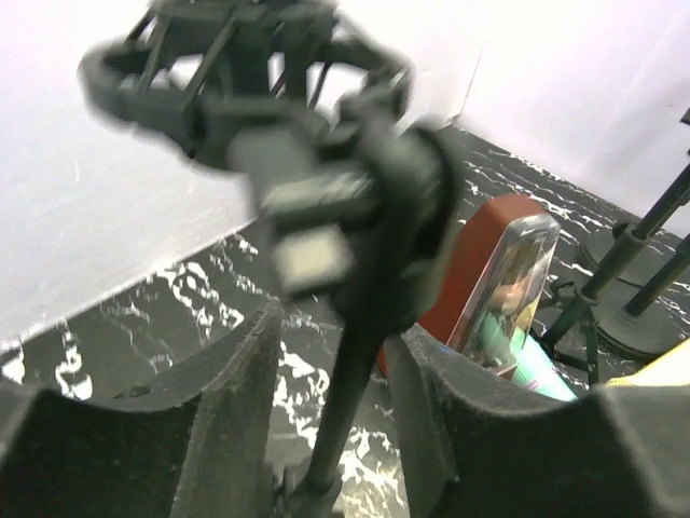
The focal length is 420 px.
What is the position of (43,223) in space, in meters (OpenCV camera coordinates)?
(-0.234, -0.031, 0.333)

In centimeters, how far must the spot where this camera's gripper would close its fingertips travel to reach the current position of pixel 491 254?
15.4

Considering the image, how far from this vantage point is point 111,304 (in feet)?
1.337

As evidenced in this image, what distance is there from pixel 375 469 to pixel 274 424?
0.292 feet

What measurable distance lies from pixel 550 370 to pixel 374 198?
1.208 feet

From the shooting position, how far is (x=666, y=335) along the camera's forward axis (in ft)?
1.507

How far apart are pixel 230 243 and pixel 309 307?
0.421ft

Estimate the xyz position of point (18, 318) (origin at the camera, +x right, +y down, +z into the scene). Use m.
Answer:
(-0.274, 0.048, 0.359)

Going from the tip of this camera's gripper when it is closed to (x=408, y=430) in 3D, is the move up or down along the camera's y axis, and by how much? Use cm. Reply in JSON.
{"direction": "down", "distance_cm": 1.7}

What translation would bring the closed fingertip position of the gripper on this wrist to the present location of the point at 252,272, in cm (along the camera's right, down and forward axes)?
(-9.0, -0.7, 31.4)

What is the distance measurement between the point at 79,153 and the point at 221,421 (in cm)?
33.7

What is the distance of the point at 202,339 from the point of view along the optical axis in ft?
1.295

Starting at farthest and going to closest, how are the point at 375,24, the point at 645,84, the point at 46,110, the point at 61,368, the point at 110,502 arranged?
1. the point at 645,84
2. the point at 375,24
3. the point at 61,368
4. the point at 46,110
5. the point at 110,502

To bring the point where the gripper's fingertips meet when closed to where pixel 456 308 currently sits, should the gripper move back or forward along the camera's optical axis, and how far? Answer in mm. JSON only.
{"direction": "forward", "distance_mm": 146}

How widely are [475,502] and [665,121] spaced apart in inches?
29.58

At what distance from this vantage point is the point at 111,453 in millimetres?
39

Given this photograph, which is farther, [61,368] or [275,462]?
[61,368]

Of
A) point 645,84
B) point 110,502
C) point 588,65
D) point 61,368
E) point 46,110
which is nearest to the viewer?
point 110,502

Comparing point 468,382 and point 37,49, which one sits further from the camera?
point 37,49

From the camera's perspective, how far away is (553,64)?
0.675m

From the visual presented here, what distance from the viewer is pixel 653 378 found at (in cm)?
38.9

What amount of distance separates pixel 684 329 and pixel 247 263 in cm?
51.6

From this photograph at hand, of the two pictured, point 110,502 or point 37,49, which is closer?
point 110,502

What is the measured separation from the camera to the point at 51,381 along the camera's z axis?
1.135 feet

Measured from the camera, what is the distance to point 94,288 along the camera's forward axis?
402 millimetres

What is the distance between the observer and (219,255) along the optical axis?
1.555 ft

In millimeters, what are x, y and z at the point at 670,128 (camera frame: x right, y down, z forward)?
(482, -193, 604)
